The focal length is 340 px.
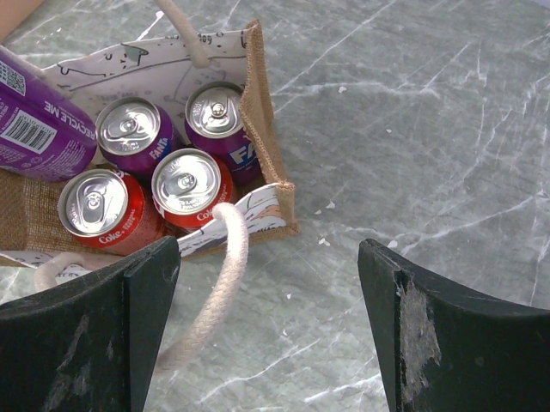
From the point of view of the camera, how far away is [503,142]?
1.278 feet

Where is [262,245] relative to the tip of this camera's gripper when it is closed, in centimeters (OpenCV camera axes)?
(-1.7, 2.8, 21.3)

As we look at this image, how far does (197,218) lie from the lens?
0.850ft

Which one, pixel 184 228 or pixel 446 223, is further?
pixel 446 223

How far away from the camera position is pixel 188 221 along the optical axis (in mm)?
260

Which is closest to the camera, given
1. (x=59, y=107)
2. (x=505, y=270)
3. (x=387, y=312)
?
(x=387, y=312)

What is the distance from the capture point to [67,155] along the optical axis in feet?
0.798

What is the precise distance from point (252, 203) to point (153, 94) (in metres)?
0.141

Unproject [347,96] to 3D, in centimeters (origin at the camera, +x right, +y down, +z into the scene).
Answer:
(8.0, -13.0, 40.8)

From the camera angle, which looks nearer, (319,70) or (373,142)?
(373,142)

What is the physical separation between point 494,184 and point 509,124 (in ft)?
0.264

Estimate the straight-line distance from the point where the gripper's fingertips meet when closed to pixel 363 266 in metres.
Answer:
0.040

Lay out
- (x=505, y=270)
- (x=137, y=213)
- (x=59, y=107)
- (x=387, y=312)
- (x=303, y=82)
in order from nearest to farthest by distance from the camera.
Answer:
(x=387, y=312)
(x=59, y=107)
(x=137, y=213)
(x=505, y=270)
(x=303, y=82)

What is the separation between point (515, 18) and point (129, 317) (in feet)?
1.824

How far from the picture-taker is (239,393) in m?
0.325

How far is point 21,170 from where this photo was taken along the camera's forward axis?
0.747ft

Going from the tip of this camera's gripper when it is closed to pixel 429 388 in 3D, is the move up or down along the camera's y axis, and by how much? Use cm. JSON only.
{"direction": "down", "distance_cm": 3.0}

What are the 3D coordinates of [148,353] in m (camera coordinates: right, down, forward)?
(-0.045, 0.050, 0.113)

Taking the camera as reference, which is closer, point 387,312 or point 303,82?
point 387,312

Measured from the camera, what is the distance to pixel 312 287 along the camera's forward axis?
350 millimetres

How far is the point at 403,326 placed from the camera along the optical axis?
101 mm

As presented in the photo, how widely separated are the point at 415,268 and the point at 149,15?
0.485 m

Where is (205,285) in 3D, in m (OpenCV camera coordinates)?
(-0.079, 0.086, 0.353)

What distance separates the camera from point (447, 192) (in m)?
0.374

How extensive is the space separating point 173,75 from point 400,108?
0.264 m

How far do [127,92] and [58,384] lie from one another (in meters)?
0.262

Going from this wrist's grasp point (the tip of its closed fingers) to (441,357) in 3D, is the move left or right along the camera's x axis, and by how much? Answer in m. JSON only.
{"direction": "right", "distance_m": 0.041}
